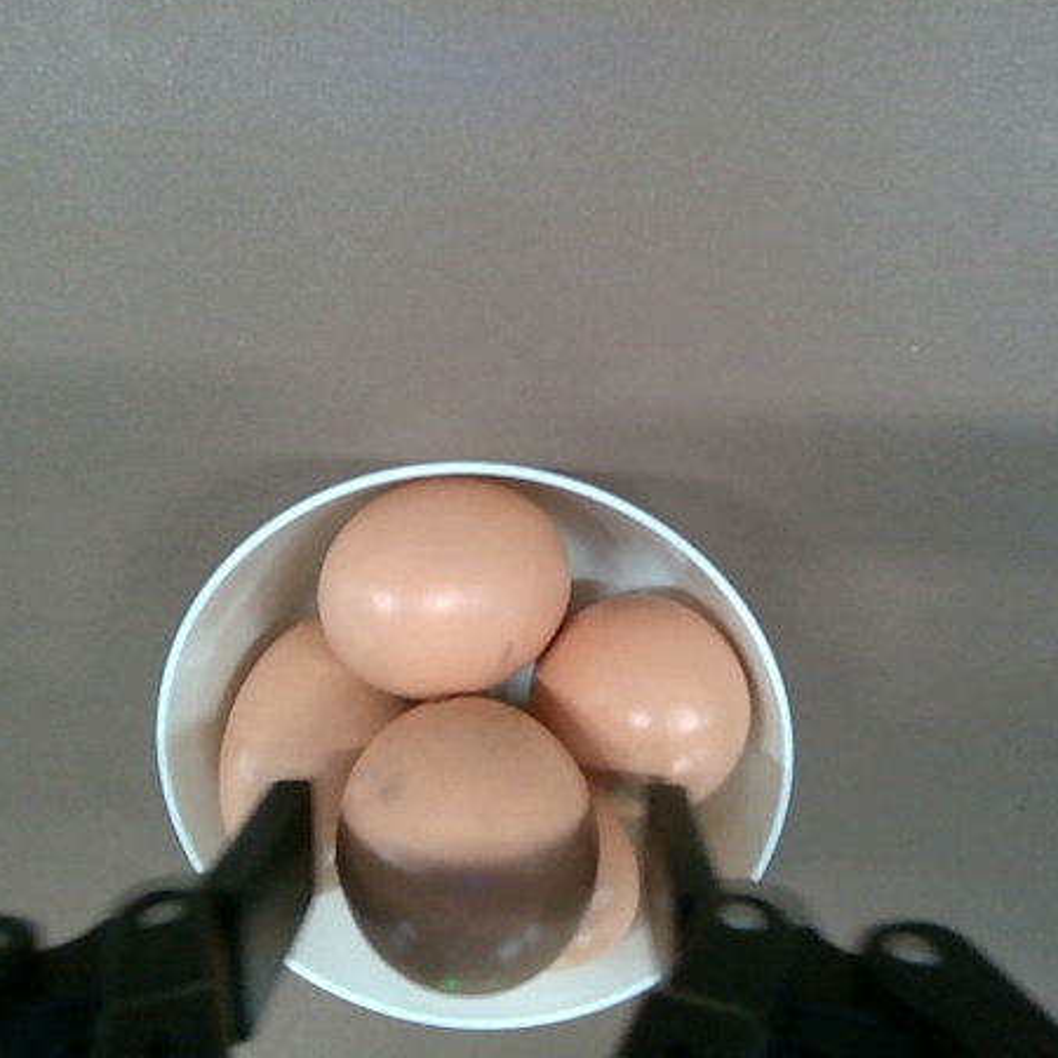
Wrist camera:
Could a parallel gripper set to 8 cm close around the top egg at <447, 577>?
Yes.

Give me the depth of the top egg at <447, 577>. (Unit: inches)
About 6.1 in.

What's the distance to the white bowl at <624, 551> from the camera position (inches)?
About 7.2 in.

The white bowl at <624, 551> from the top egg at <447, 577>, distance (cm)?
About 4.3 cm.

